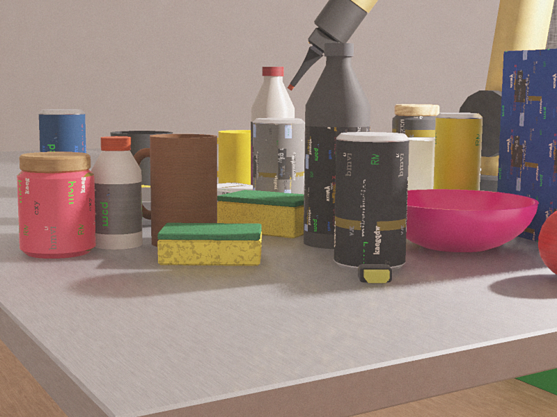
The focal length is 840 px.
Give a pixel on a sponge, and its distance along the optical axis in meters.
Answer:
(209, 244), 0.773 meters

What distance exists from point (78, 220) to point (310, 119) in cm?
25.0

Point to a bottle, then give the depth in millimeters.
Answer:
[323,124], 845 millimeters

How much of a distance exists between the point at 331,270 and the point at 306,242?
0.123 metres

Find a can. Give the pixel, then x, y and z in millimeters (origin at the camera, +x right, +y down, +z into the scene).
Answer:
[278,155], at (0, -66, 1047)

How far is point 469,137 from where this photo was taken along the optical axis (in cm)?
95.3

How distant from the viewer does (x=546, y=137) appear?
886 millimetres

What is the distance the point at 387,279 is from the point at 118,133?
63.6 cm

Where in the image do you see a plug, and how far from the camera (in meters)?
(374, 273), 0.707 meters

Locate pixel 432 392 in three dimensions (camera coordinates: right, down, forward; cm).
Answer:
(9.7, 11.6, 53.4)

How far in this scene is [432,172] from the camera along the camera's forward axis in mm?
1091

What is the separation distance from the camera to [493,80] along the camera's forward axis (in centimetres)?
122.4

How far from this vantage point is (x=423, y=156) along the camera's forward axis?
1.091 m

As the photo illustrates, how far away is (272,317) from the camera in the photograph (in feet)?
1.989

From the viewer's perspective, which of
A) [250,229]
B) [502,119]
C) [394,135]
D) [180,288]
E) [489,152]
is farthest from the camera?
[489,152]

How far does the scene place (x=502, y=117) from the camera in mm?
954

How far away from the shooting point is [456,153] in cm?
95.5

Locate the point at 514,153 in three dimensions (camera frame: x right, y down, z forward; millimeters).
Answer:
(262, -61, 937)

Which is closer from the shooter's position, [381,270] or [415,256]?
[381,270]

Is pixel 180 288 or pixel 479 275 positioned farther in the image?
pixel 479 275

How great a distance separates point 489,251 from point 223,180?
1.791 ft
